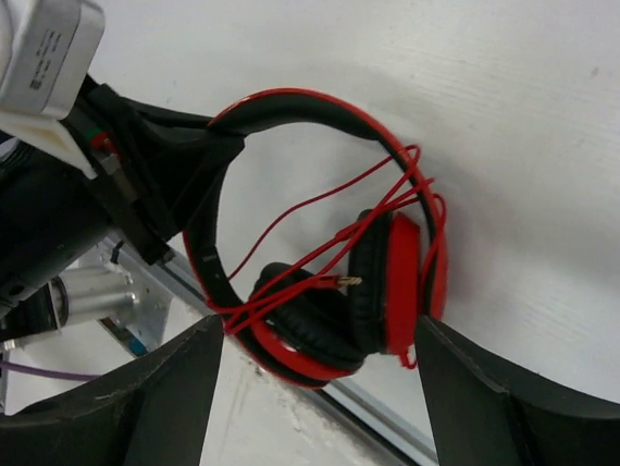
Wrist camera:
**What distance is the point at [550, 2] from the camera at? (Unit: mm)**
242 millimetres

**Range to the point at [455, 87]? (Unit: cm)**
28 centimetres

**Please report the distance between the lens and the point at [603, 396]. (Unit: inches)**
9 inches

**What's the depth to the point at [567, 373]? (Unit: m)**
0.25 metres

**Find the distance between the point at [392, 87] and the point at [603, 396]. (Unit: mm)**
239 millimetres

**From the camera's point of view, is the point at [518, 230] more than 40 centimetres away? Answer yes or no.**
no

